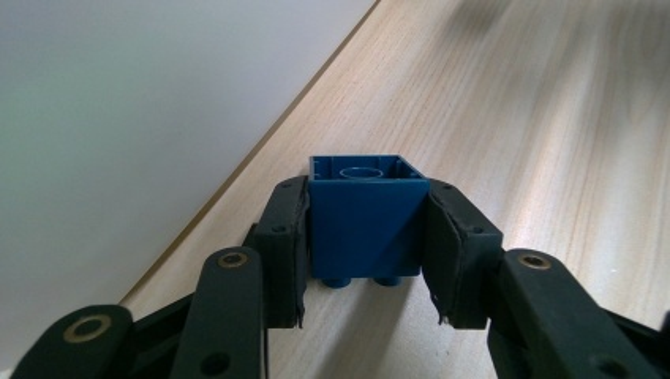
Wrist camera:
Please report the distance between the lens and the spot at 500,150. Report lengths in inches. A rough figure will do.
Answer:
approx. 5in
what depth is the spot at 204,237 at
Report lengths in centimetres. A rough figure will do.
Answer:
approx. 11cm
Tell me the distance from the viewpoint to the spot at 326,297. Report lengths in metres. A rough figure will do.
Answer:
approx. 0.10m
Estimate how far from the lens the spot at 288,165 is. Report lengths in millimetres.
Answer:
approx. 125mm
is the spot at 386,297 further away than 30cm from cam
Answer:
no
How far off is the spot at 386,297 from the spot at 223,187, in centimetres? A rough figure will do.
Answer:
approx. 7cm
